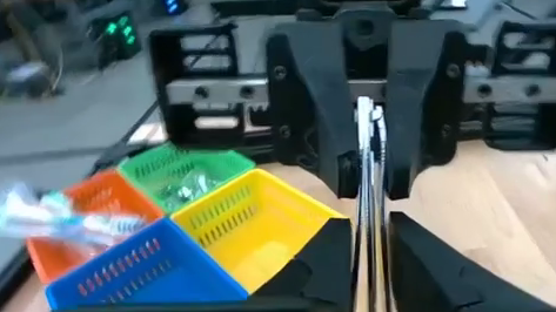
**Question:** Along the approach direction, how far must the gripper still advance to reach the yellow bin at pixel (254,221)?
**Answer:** About 300 millimetres.

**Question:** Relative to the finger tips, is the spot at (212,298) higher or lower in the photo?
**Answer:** Lower.

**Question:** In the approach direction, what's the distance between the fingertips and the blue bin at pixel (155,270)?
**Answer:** About 223 millimetres.

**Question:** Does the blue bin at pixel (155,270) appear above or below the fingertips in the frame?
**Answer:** Below.

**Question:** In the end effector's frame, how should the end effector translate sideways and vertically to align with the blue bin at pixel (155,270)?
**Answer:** 191 millimetres to the left, 181 millimetres down.

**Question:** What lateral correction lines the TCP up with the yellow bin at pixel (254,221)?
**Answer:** 106 millimetres to the left.

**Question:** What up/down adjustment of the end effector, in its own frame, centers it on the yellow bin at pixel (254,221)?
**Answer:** 167 millimetres down.

